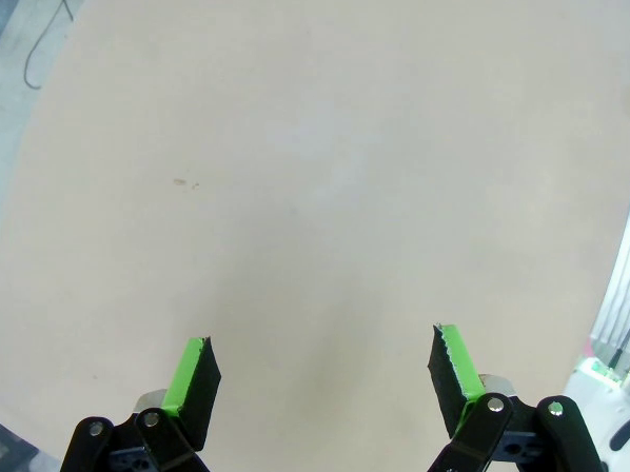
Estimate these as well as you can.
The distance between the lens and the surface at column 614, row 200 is 32.6 centimeters.
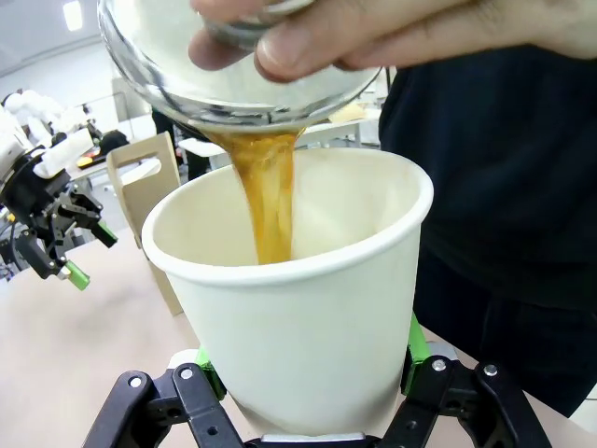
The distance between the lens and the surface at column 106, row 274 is 56.5 centimeters.
